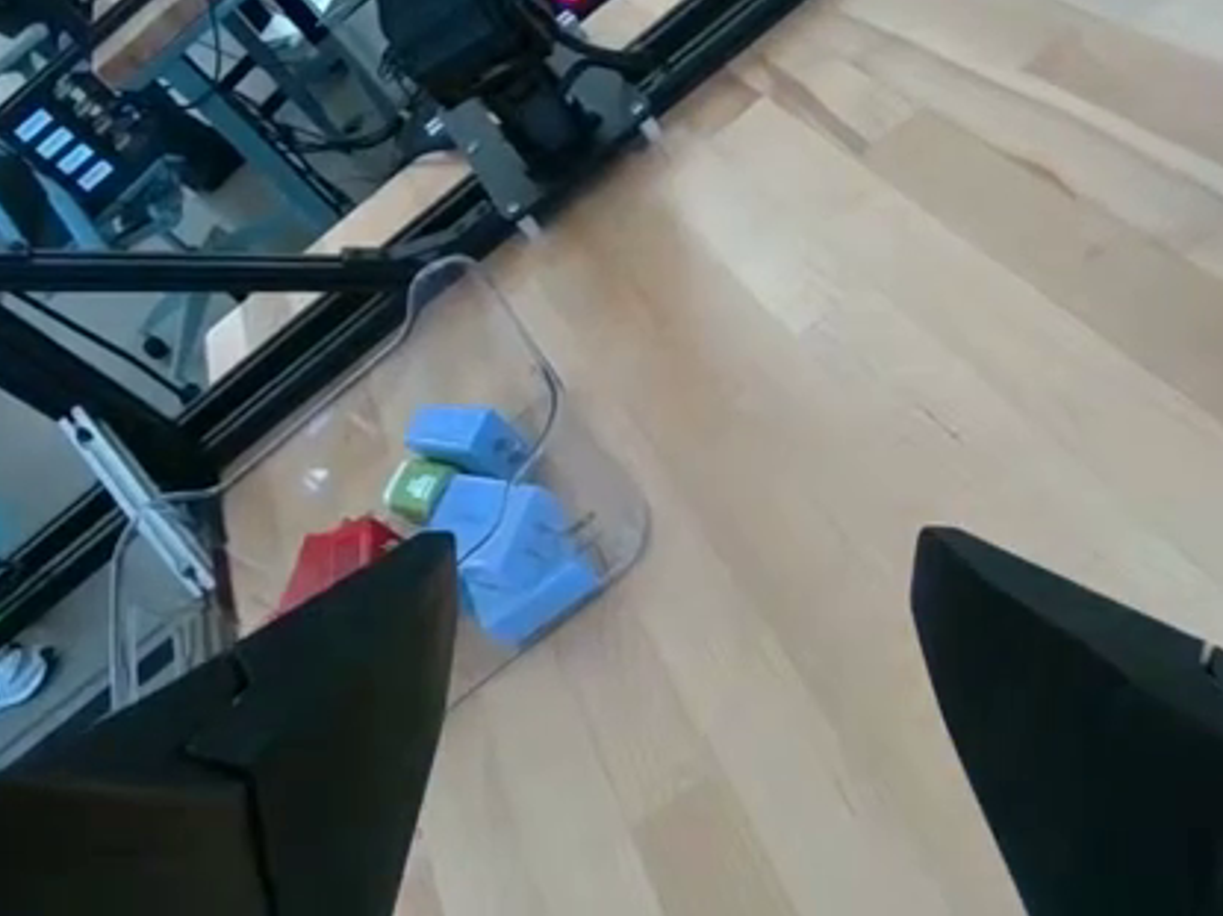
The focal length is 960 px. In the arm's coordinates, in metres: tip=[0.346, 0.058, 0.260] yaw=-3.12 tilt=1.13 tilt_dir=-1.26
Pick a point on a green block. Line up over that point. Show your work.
Green block: pixel (416, 487)
Going straight down, the gripper lands: below the image
Error right in the image ~ -0.258 m
Error up in the image ~ 0.231 m
Image right, in the arm's axes = (cos(yaw), sin(yaw)) = (cos(-3.12), sin(-3.12)) = (-1.000, -0.022)
Image up, in the arm's axes = (-sin(yaw), cos(yaw)) = (0.022, -1.000)
Move = error right * image right + error up * image up = -0.258 * (-1.000, -0.022) + 0.231 * (0.022, -1.000) = (0.263, -0.225) m
Goal = tip + move = (0.346, 0.058) + (0.263, -0.225) = (0.609, -0.167) m
Distance to move = sqrt(0.263**2 + (-0.225)**2) = 0.346 m
Already lined up (within 0.02 m)? 0.346 >= 0.02, so no
